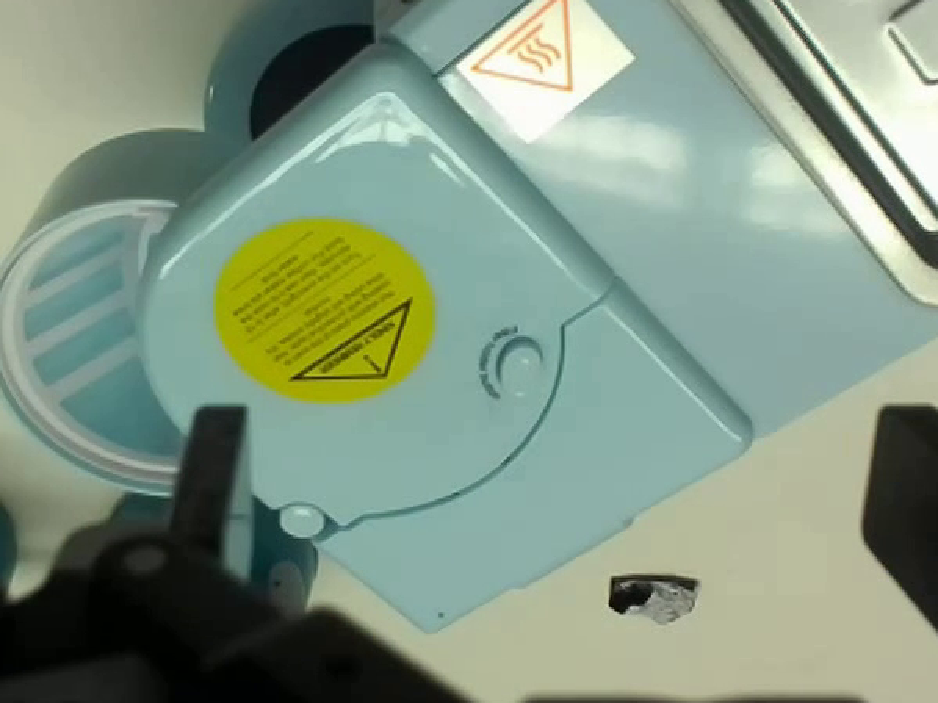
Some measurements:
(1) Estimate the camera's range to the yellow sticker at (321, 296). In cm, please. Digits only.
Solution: 33.5
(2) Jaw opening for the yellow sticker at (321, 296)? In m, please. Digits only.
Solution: 0.065
